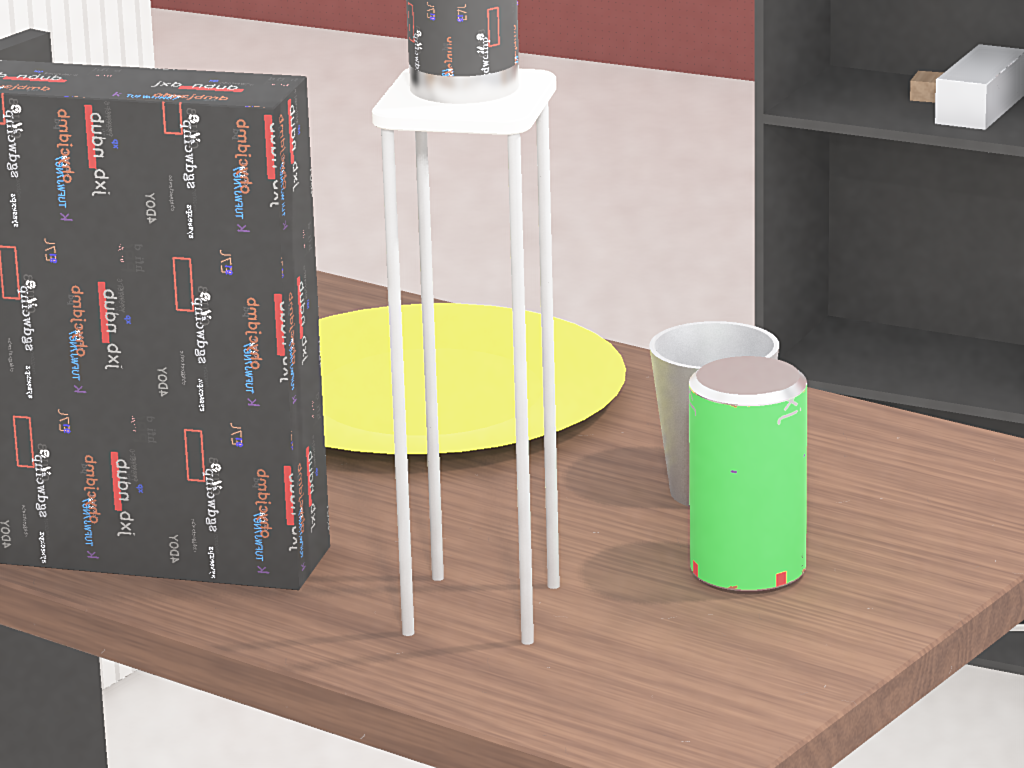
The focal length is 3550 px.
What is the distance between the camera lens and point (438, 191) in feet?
16.107

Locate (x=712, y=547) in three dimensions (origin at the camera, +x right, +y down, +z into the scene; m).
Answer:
(0.113, 0.092, 2.000)

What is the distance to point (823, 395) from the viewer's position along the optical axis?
227.5cm

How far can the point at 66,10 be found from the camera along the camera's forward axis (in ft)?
10.768

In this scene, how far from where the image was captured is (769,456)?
1.972m

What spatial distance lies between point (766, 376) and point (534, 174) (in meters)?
2.997

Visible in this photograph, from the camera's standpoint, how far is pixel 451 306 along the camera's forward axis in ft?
7.868

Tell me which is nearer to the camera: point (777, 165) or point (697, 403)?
point (697, 403)

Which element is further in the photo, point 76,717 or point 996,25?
point 996,25

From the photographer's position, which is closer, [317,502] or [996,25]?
[317,502]

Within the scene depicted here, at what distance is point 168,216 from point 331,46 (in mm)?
3634

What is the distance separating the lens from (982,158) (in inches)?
138.73

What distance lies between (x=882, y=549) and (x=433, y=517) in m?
0.263

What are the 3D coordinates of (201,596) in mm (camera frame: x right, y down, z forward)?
(-177, 121, 2023)

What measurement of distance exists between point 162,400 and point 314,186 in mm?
2956

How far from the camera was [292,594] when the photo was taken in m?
2.022

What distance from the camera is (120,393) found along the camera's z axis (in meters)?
2.007
